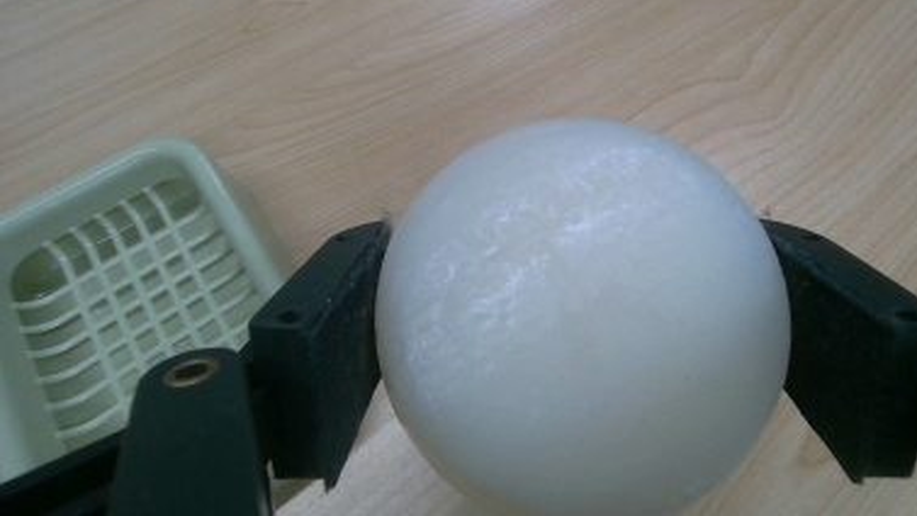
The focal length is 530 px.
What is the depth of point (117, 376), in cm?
16.2
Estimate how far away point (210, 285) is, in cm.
17.4
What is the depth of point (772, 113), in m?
0.23
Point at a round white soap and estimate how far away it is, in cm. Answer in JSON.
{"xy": [584, 329], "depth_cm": 6.8}
